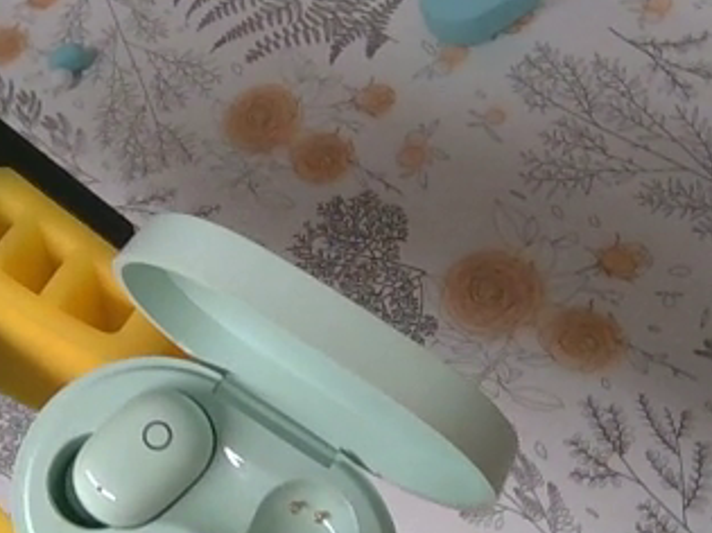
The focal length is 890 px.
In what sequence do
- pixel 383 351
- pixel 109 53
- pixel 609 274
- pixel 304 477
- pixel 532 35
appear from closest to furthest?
pixel 383 351
pixel 304 477
pixel 609 274
pixel 532 35
pixel 109 53

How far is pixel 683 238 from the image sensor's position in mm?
378

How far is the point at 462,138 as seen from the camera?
1.368 feet

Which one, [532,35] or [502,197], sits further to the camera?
[532,35]

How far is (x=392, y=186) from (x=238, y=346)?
0.29 meters

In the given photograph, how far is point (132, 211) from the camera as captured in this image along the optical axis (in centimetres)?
43.3

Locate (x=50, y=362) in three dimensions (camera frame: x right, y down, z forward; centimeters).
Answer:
(-5.0, 1.6, 14.0)

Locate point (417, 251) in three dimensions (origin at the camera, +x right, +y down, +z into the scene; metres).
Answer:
(0.026, -0.006, 0.397)

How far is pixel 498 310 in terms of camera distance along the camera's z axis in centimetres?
37.8

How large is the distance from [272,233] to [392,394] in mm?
318

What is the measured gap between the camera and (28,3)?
510mm

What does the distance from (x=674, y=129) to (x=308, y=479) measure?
0.32 meters

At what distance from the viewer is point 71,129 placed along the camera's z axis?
0.46m

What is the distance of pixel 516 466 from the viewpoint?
0.35m

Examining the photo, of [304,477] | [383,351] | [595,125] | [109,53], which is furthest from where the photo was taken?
[109,53]

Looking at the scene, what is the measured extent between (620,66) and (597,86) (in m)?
0.01

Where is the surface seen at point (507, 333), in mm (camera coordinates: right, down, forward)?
(62, 28, 373)

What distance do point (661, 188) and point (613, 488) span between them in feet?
0.43

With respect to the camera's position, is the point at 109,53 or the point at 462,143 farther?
the point at 109,53

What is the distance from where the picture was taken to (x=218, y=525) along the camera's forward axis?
124 millimetres

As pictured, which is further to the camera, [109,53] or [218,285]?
[109,53]

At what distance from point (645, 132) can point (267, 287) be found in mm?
334

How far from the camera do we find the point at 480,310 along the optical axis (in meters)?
0.38
